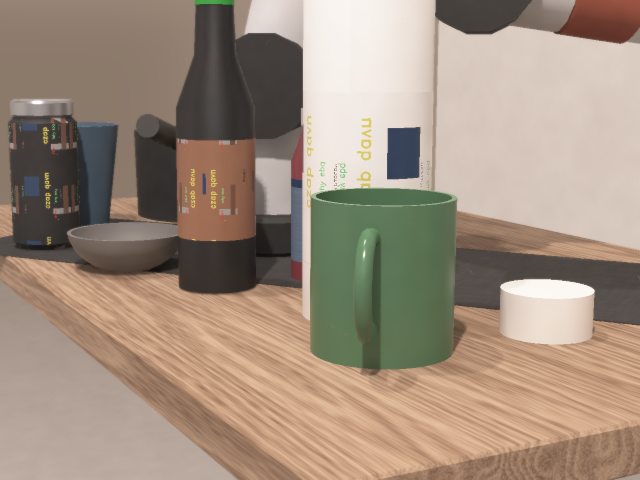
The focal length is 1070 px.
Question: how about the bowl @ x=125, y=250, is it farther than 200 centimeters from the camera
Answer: No

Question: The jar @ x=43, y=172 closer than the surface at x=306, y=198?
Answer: No

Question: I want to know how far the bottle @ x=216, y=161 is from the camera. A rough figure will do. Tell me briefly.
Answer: The depth is 79 centimeters.

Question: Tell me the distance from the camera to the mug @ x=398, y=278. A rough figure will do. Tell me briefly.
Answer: 61 centimeters, roughly.

